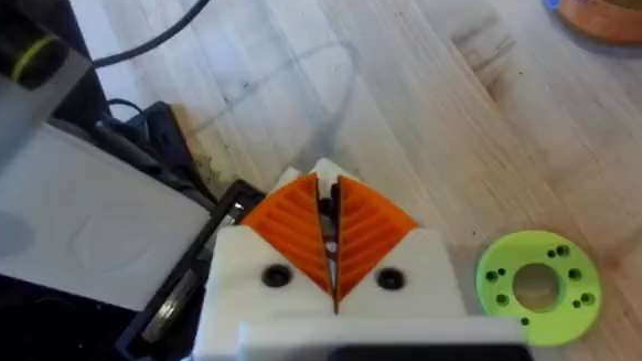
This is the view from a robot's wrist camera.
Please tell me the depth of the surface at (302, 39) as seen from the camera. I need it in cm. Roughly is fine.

about 42 cm

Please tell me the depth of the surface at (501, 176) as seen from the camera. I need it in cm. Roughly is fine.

about 35 cm

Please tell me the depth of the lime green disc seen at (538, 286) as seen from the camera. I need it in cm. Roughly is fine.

about 33 cm

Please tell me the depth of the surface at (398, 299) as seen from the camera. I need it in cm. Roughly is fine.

about 13 cm

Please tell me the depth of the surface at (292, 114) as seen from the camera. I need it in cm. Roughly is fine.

about 41 cm

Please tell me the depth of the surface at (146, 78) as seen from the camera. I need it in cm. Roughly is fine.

about 46 cm

